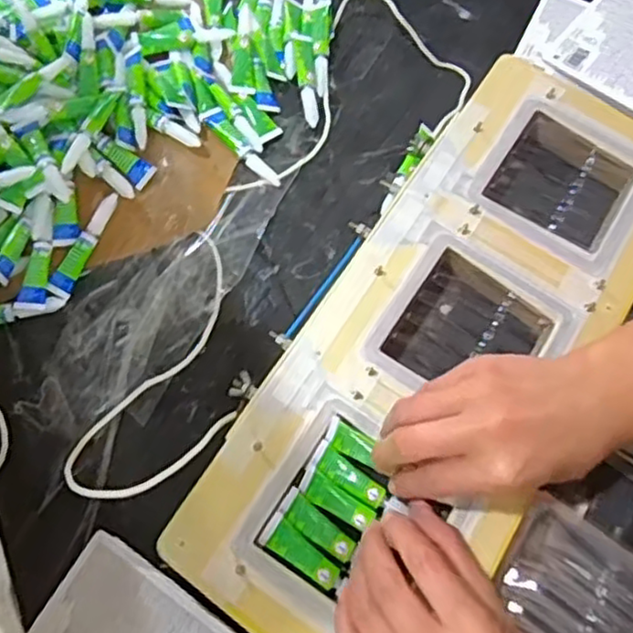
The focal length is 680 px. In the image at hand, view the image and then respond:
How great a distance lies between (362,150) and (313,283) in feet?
0.377

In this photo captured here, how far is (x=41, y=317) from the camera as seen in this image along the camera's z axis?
48.5cm

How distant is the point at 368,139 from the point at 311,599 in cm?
32.0

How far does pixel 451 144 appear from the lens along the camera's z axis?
486 millimetres

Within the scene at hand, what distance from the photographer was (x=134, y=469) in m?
0.454

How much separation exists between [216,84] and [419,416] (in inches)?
11.95

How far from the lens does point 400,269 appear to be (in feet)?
1.512

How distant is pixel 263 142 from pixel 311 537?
0.921 ft

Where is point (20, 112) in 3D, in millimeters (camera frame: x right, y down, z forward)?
(-219, -151, 481)

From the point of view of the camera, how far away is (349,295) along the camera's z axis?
455 millimetres

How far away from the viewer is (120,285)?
1.620 feet

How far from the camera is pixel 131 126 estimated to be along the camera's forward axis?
50.4cm

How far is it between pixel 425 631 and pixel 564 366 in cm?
14.9

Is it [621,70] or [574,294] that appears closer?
[574,294]

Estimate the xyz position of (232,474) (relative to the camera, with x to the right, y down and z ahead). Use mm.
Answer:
(-50, 90, 424)

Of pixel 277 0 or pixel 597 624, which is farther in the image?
pixel 277 0

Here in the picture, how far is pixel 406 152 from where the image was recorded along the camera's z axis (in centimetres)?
51.5

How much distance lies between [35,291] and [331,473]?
9.39 inches

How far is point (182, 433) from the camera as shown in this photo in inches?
18.36

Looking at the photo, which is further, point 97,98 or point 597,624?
point 97,98

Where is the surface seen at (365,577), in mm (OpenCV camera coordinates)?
(24, 127, 366)
